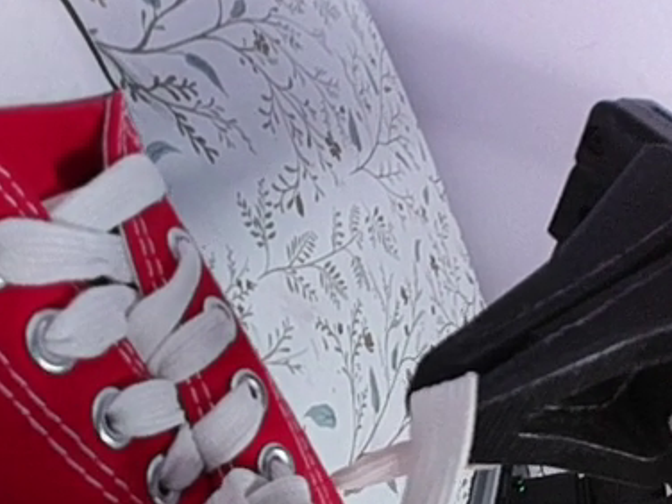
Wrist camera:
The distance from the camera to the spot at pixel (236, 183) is 0.240 m.
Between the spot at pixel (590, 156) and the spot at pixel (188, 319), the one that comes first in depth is the spot at pixel (188, 319).
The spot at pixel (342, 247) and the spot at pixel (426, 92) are 0.357 m apart.
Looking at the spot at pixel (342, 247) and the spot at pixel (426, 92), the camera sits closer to the spot at pixel (342, 247).
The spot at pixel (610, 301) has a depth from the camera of 0.095 m.
